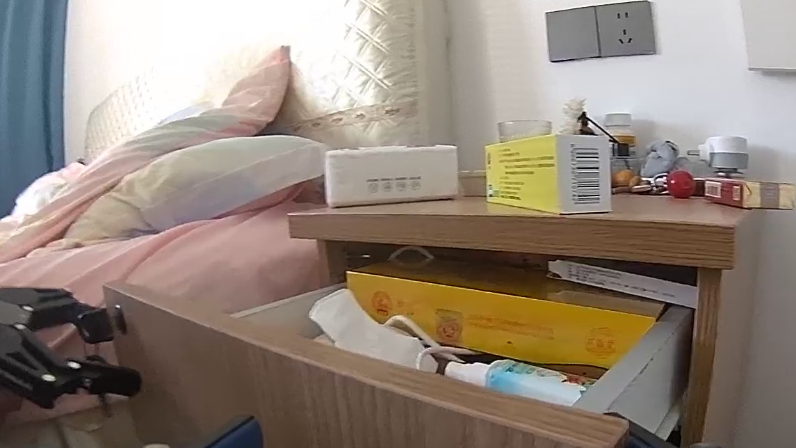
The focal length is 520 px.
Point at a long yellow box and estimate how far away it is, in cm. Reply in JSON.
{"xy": [509, 318], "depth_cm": 38.9}
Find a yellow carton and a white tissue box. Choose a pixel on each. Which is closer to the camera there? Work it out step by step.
Yellow carton: at (547, 172), depth ≈ 33.7 cm
White tissue box: at (394, 175), depth ≈ 52.3 cm
Depths: 33.7 < 52.3
Closer: yellow carton
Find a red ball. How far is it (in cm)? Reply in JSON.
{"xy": [680, 184], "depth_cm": 47.6}
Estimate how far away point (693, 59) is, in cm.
61.8
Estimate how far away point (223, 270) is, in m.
0.541
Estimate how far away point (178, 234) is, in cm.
54.3
